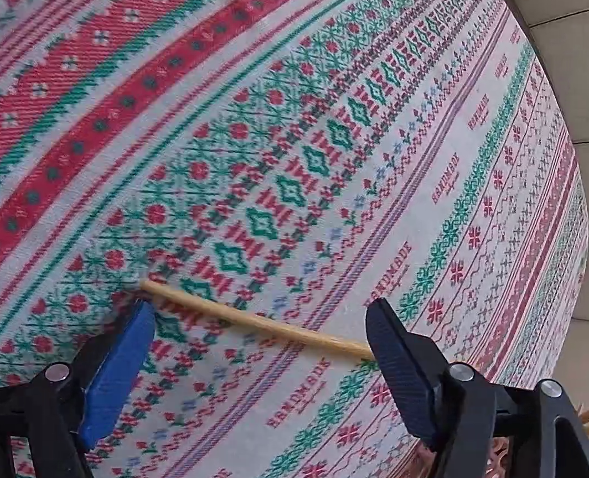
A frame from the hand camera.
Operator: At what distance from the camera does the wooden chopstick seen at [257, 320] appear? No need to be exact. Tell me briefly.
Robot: 14 cm from the camera.
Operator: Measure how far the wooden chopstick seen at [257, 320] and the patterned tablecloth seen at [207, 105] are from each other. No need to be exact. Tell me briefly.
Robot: Somewhere around 9 cm.
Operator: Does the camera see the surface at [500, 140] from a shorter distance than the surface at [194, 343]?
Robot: no
